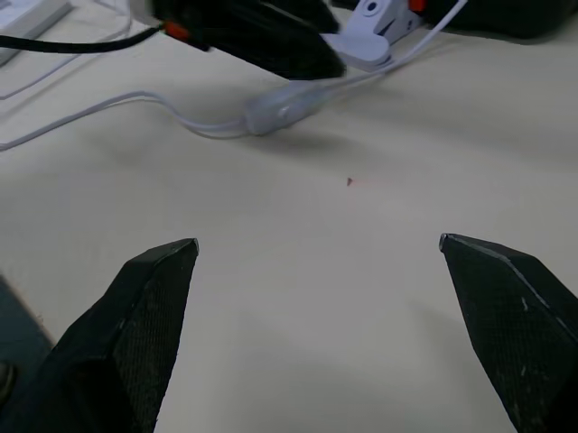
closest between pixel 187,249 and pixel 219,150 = Pixel 187,249
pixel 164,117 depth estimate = 11.5 inches
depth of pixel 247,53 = 7.6 inches
